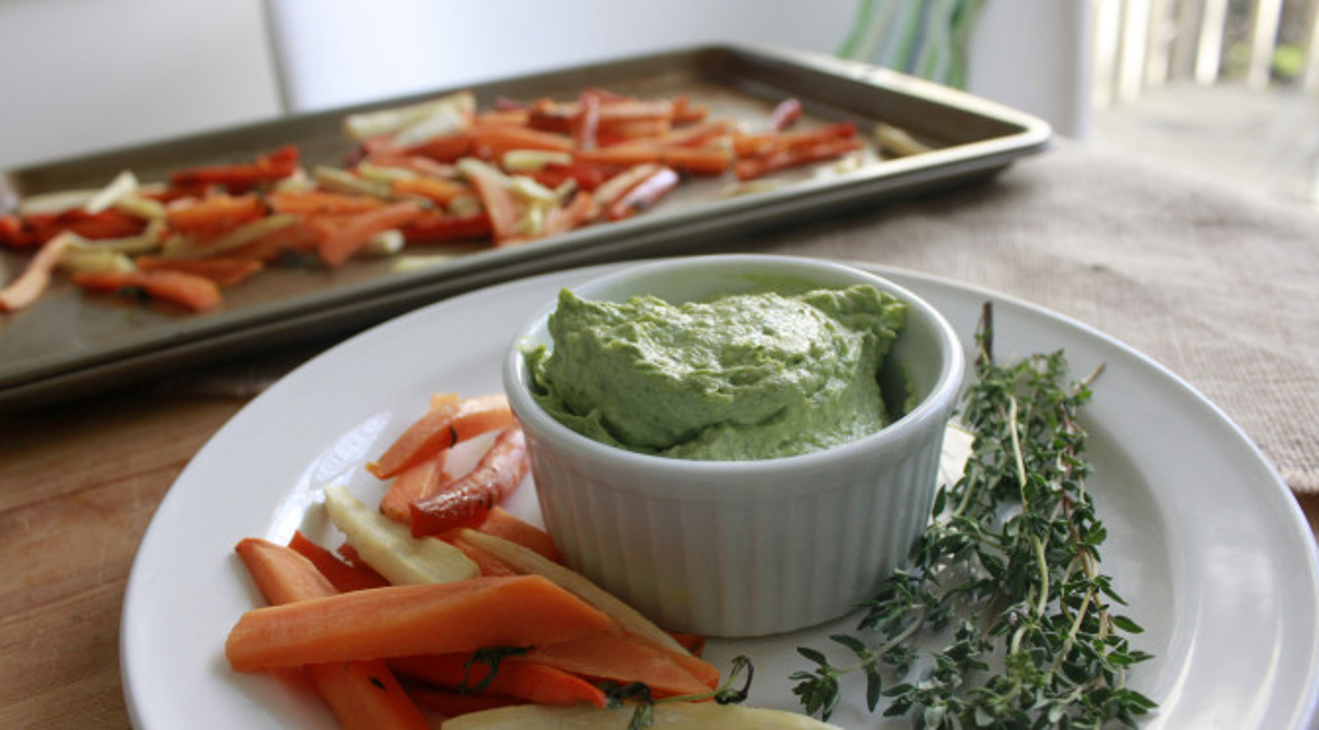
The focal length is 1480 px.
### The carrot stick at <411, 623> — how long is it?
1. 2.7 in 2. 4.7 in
1

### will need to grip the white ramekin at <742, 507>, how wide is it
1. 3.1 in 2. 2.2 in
1

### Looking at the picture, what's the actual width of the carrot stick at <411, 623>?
0.5 in.

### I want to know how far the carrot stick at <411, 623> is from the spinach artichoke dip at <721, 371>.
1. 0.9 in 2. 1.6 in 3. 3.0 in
3

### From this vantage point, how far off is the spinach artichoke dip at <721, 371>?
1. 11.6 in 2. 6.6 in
1

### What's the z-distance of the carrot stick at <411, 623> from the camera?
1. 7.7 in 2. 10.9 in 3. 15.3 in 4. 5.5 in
2

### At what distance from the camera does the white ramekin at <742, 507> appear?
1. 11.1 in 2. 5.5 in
1

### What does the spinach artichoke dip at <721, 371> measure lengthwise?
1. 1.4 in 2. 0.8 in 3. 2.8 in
3

